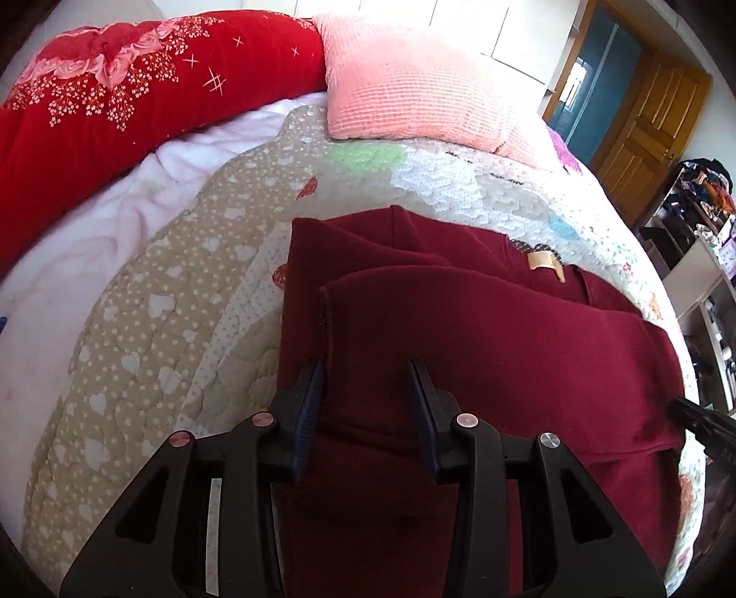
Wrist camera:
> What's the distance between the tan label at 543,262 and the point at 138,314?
The vector from the tan label at 543,262 to the point at 138,314 has a length of 31.1 centimetres.
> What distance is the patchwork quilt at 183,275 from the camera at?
The depth at the patchwork quilt at 183,275 is 15.4 centimetres.
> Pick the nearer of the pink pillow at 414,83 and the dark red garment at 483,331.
In the depth comparison of the pink pillow at 414,83 and the dark red garment at 483,331, the closer one is the dark red garment.
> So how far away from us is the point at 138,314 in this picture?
Seen from the camera, the point at 138,314 lies at a depth of 12.9 centimetres.
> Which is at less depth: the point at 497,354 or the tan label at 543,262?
Out of the point at 497,354 and the tan label at 543,262, closest to the camera is the point at 497,354.
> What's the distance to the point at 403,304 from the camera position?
The distance from the camera to the point at 403,304 is 12.7 centimetres.
